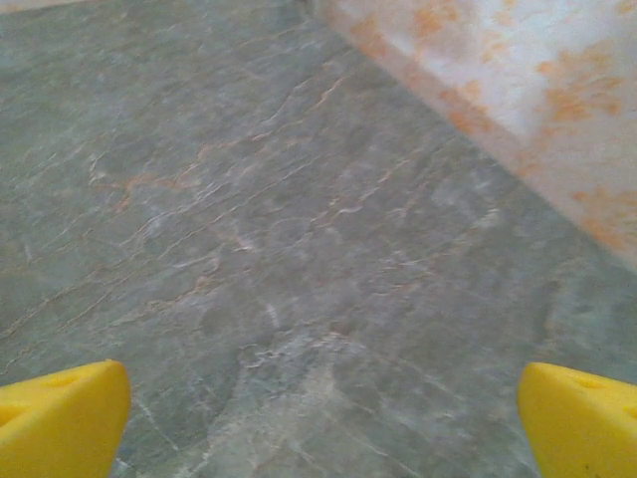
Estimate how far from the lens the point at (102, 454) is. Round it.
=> 8 cm
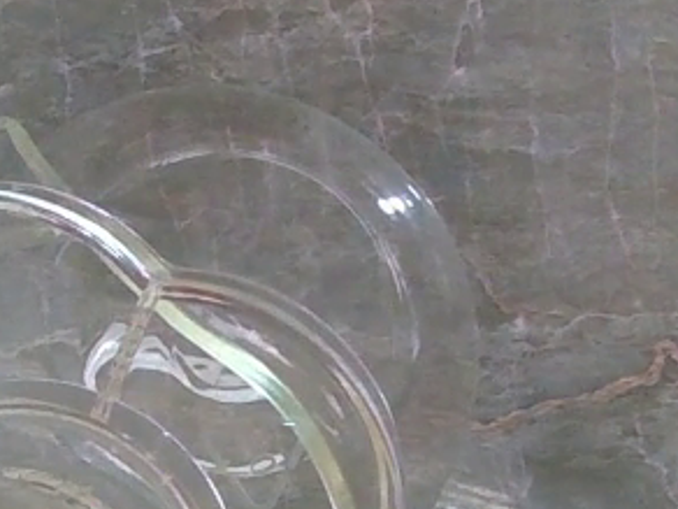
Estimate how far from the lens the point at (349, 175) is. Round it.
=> 21 cm
